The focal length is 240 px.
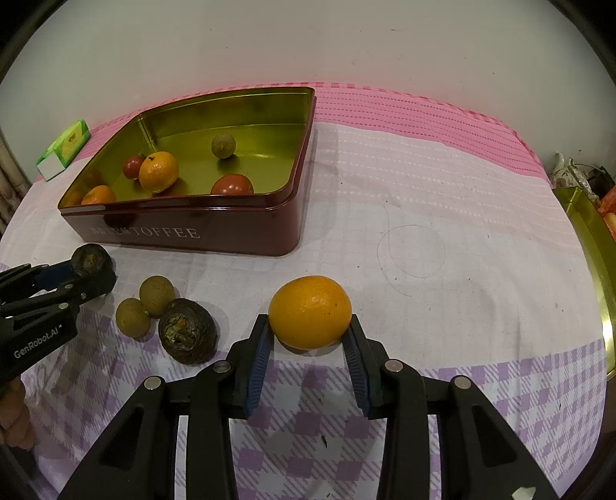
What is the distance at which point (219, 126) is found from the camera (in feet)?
0.800

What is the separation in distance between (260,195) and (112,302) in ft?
0.460

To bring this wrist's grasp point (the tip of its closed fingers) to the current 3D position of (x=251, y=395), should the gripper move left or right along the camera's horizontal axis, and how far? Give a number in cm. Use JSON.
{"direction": "left", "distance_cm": 2.0}

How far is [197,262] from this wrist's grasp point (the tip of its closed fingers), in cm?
8.5

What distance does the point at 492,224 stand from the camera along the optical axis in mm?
165

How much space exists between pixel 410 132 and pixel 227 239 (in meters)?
0.247

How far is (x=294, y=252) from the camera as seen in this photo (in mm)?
152

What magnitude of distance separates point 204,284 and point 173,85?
1.446ft

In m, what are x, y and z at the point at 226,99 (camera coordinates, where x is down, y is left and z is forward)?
(-0.182, 0.089, 0.210)

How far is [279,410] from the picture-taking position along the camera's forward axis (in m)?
0.104

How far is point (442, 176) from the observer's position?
0.639 ft

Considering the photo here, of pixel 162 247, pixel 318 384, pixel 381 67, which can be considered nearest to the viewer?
pixel 318 384

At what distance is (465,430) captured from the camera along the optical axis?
0.043 metres

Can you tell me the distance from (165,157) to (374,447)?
261 millimetres

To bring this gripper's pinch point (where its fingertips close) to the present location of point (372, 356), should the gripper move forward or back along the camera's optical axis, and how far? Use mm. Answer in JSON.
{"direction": "back", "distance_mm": 45}

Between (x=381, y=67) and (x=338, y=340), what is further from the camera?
(x=381, y=67)

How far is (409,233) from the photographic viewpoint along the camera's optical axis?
0.521ft

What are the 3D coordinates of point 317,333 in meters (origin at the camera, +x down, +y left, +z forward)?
(0.031, -0.005, 0.097)

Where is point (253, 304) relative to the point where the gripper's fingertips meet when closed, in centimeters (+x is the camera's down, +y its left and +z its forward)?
(-1.1, 3.1, 0.5)

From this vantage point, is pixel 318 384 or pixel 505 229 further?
pixel 505 229

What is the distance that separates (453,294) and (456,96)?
38.4 centimetres

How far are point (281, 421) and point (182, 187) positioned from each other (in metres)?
0.203

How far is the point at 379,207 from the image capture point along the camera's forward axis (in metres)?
0.171

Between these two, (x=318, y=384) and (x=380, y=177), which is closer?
(x=318, y=384)

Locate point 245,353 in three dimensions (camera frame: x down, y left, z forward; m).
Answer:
(0.036, 0.024, 0.087)

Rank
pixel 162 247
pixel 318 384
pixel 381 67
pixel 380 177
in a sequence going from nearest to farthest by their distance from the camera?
pixel 318 384
pixel 162 247
pixel 380 177
pixel 381 67

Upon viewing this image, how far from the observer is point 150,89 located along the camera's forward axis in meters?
0.310
